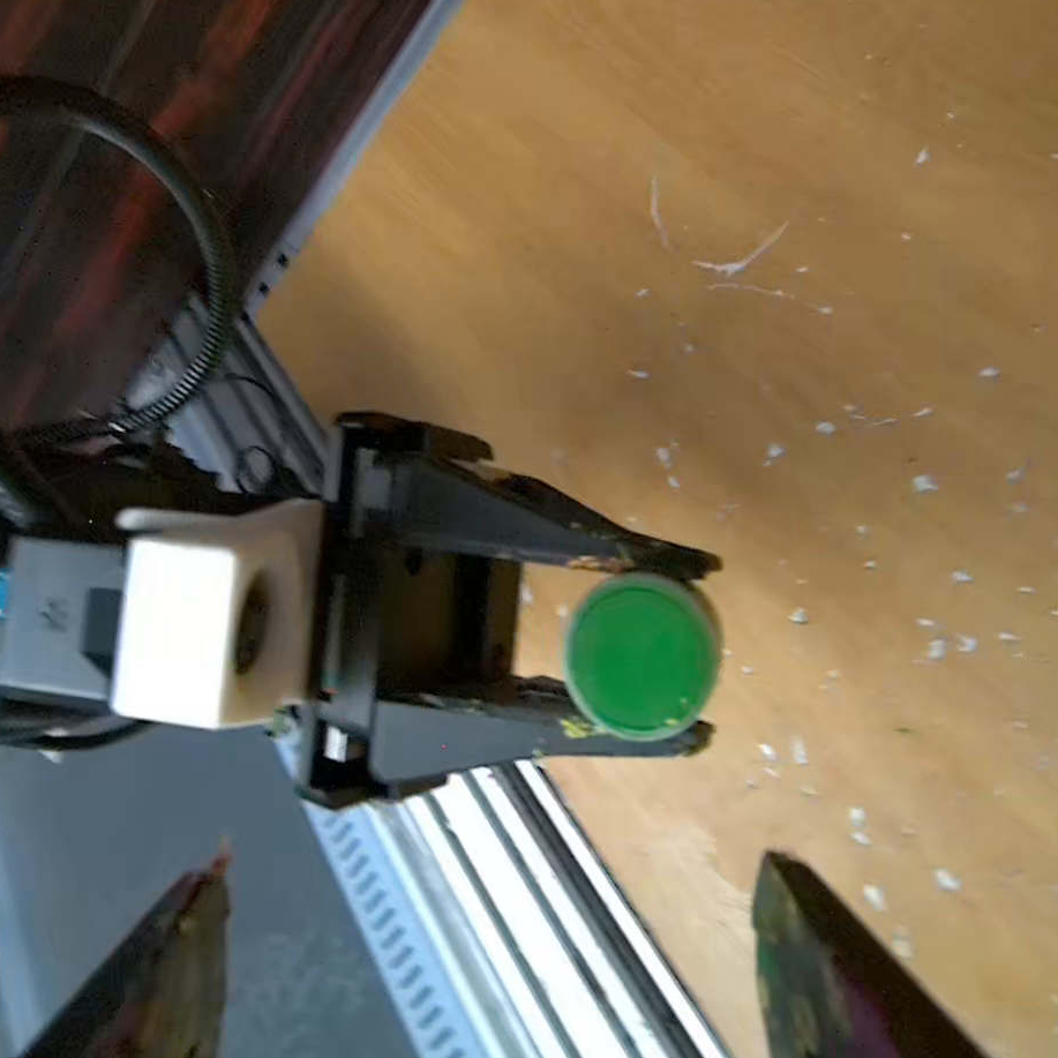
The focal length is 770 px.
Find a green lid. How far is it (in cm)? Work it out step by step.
Position in the image: (646, 631)
Opposite edges: (565, 657), (720, 657)
Span in pixels = 720 - 565 = 155 px
Real span: about 3.2 cm
Distance = focal length * real span / span in pixels = 770 * 3.2 / 155 = 15.9 cm
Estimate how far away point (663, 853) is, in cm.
38.0
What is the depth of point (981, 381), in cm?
34.2
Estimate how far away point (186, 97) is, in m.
0.607
